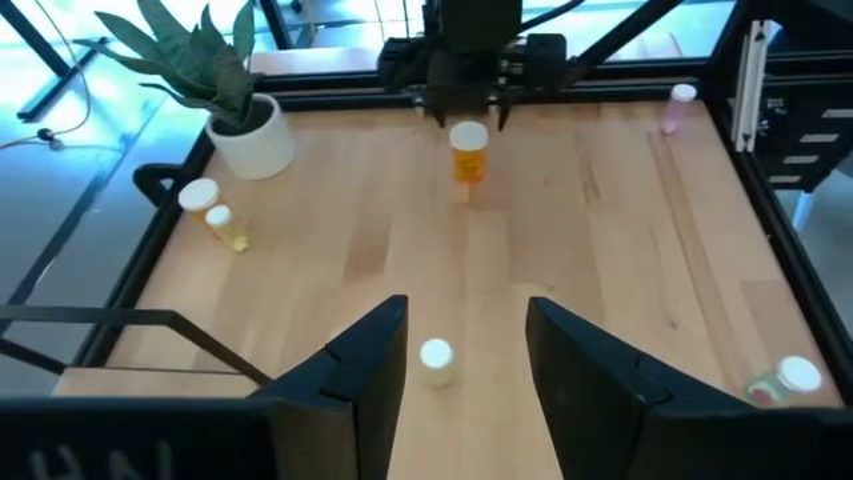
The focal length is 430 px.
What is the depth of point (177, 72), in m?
0.473
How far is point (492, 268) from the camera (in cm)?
48.1
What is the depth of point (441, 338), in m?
0.440
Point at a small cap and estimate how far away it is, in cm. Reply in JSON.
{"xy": [436, 352], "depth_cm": 36.7}
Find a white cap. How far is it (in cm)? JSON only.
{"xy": [797, 374], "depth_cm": 32.8}
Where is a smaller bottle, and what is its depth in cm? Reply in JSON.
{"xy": [220, 218], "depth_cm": 48.0}
